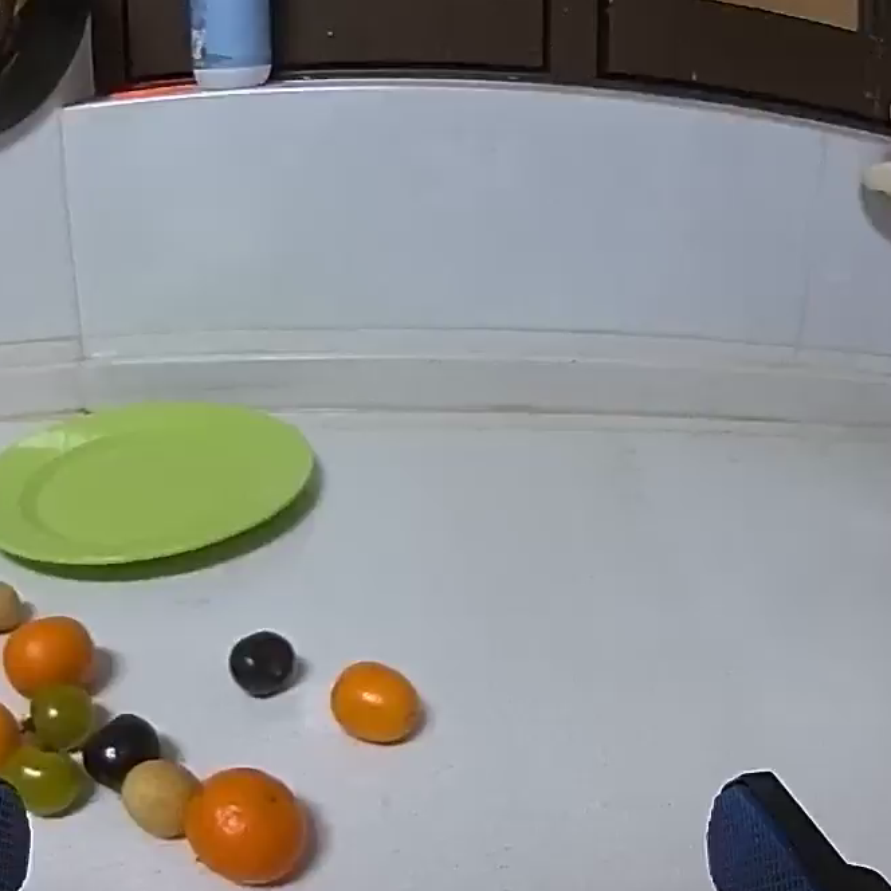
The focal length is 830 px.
Sweeping the gripper from the image's right edge toward its left edge, which object does it meet first, the small orange located at (248, 828) or the big orange located at (47, 652)?
A) the big orange B) the small orange
=> B) the small orange
Would sliding the small orange located at (248, 828) a little leftward in the image bring it nearer to the big orange located at (47, 652)?
A) no B) yes
=> B) yes
Suppose the right side of the image were blacked out. Would the green plate located at (137, 483) be hidden?
A) yes B) no
=> B) no
For the slowest grab of the green plate located at (137, 483), should the gripper parked at the right or left edge of the picture be used?
A) right B) left
=> A) right
